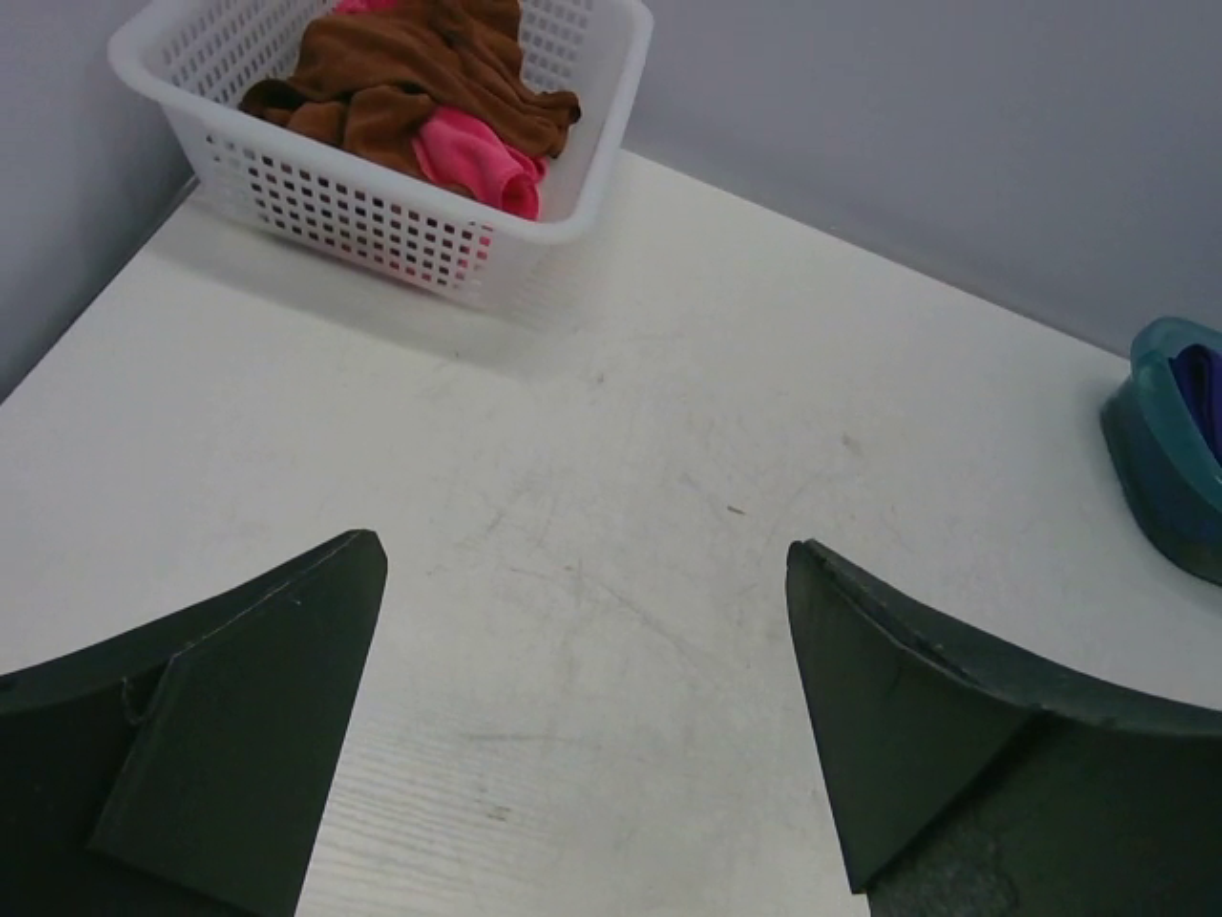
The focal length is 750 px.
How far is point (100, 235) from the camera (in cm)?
44.0
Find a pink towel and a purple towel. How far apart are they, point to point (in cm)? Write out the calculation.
Pink towel: pixel (461, 151), depth ≈ 49.7 cm
Purple towel: pixel (1198, 367), depth ≈ 61.2 cm
Gap in the image plane ≈ 59.8 cm
Depth gap = 61.2 − 49.7 = 11.5 cm
Straight-line distance = √(gap in the image plane² + depth gap²) = √(59.8² + 11.5²) = 60.9 cm
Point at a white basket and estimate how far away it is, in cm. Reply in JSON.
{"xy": [188, 56], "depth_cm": 42.6}
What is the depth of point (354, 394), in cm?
43.1
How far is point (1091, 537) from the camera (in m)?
0.578
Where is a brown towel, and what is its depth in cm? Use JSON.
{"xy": [371, 77], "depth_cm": 49.2}
